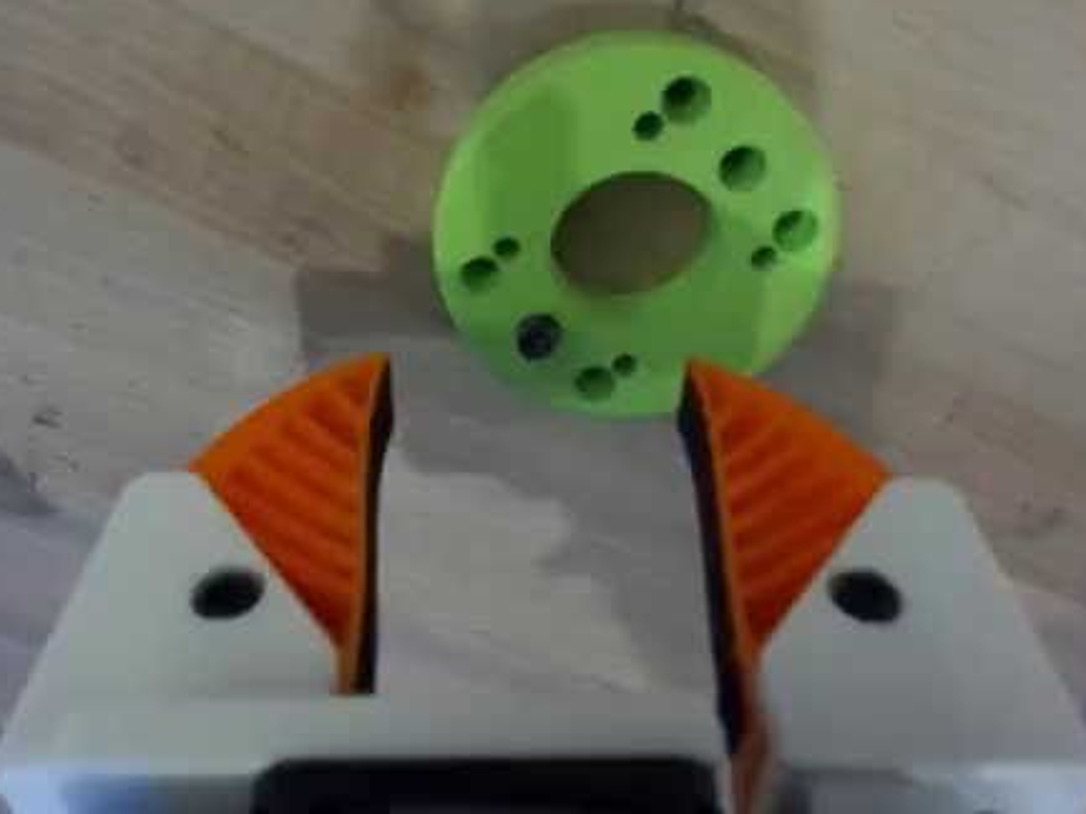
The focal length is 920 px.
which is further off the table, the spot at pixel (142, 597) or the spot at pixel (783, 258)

The spot at pixel (142, 597)

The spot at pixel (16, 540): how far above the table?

0.0 cm

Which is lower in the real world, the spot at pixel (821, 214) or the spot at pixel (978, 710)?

The spot at pixel (821, 214)

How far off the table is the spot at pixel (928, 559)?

13.0 cm

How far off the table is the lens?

20.3 cm

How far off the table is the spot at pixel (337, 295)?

0.0 cm

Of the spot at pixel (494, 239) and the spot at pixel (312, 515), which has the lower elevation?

The spot at pixel (494, 239)

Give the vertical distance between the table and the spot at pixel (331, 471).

11.1 cm

